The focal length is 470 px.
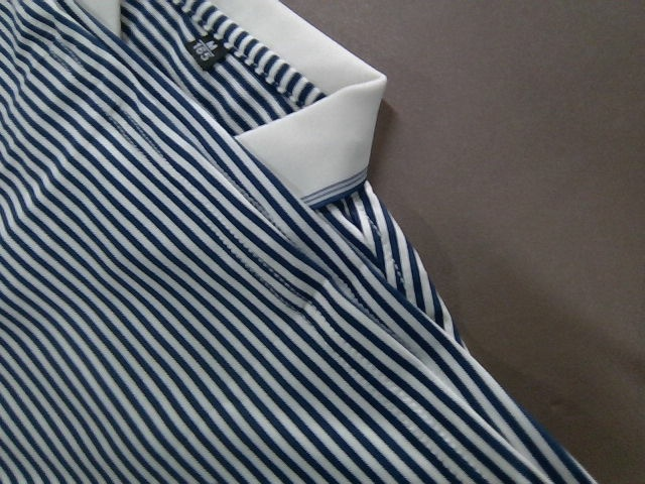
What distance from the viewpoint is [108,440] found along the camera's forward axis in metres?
0.190

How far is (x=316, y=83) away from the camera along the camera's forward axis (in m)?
0.190

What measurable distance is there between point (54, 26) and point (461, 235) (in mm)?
212

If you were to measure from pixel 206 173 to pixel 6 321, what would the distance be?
0.381ft

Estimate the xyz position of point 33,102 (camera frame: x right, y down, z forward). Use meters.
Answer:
(-0.137, -0.065, 0.220)

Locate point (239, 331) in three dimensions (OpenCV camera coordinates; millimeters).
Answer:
(-33, 36, 184)

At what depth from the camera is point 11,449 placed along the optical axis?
203 millimetres

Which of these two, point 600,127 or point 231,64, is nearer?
point 600,127

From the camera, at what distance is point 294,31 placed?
0.197 metres

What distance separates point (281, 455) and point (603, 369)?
11.7 cm

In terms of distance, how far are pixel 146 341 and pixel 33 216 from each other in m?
0.080

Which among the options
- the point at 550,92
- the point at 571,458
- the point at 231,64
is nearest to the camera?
the point at 571,458

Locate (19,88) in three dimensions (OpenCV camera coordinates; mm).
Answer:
(-148, -74, 226)

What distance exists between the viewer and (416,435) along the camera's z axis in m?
0.163

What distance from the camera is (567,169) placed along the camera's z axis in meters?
0.171

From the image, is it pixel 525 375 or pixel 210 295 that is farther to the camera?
pixel 210 295

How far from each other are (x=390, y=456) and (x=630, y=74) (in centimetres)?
16.3

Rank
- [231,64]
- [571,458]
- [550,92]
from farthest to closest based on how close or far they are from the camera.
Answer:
[231,64]
[550,92]
[571,458]

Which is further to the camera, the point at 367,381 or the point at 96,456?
the point at 96,456

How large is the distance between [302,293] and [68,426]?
0.384 feet

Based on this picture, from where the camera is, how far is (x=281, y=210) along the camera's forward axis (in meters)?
0.182

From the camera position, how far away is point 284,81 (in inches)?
7.61

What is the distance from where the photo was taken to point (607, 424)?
0.156 m
